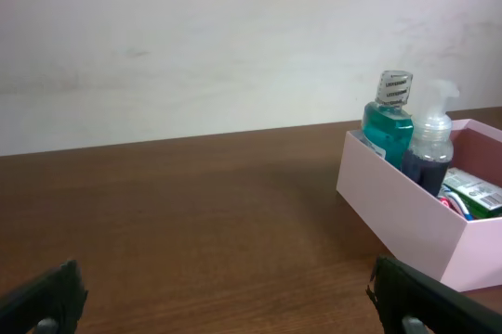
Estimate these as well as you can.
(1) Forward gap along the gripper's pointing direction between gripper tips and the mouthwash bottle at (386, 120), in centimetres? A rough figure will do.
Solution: The mouthwash bottle at (386, 120): 25 centimetres.
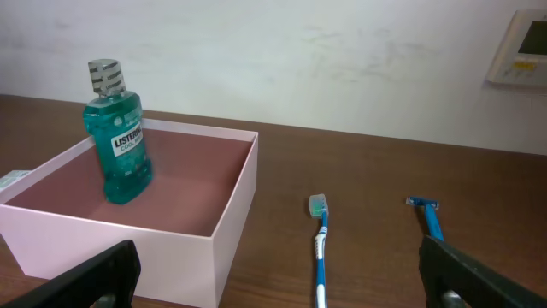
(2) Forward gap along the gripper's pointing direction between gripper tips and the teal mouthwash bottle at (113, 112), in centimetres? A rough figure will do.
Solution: The teal mouthwash bottle at (113, 112): 22 centimetres.
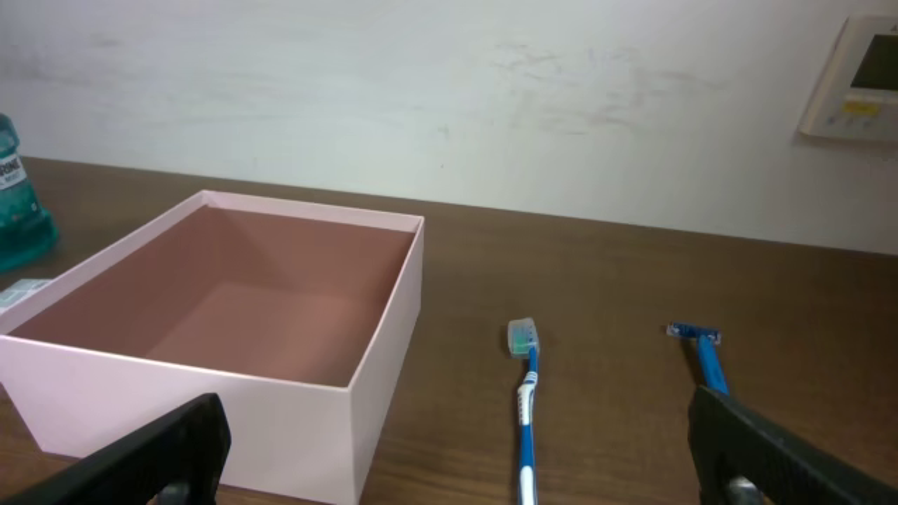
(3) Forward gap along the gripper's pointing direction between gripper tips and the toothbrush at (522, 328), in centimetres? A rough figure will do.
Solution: The toothbrush at (522, 328): 24 centimetres.
